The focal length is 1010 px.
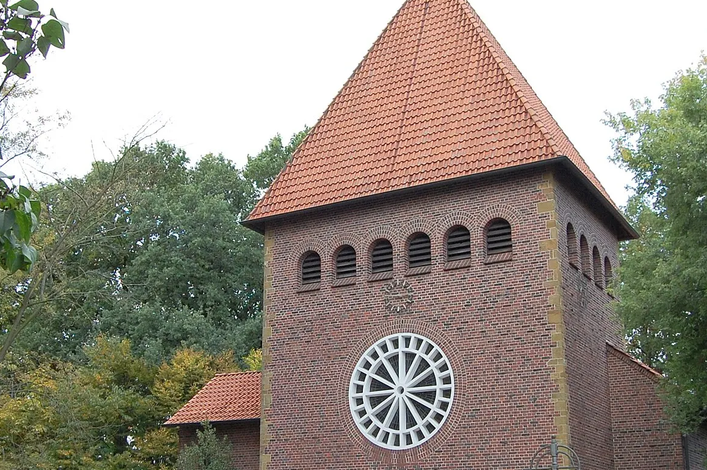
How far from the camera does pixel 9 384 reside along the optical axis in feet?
80.1

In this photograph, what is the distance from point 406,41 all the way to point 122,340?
16191 mm

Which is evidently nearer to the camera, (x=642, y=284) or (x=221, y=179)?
(x=642, y=284)

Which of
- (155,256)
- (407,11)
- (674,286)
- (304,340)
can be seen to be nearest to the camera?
(674,286)

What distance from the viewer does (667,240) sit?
1829cm

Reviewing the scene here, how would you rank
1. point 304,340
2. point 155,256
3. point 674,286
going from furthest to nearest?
point 155,256 > point 304,340 > point 674,286

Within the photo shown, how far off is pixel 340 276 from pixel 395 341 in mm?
2063

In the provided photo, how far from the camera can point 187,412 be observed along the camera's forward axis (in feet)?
75.6

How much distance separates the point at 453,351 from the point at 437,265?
1.75 meters

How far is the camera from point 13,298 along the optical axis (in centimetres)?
2574

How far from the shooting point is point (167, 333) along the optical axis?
36.3m

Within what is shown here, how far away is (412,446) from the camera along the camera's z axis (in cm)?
1904

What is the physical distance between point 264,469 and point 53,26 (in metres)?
17.6

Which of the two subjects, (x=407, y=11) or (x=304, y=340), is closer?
(x=304, y=340)

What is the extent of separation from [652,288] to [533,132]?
393cm

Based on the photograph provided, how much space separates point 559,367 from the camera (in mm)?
18120

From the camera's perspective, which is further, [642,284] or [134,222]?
[134,222]

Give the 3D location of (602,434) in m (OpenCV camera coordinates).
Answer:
(4.97, 3.99, 20.14)

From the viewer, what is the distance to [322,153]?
22.9 meters

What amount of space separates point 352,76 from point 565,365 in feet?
31.6

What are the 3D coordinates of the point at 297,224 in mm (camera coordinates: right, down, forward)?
(-1227, -233, 21931)

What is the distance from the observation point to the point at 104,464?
30.2 meters

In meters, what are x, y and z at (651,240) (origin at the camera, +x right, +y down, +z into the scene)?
(6.26, 0.12, 21.40)
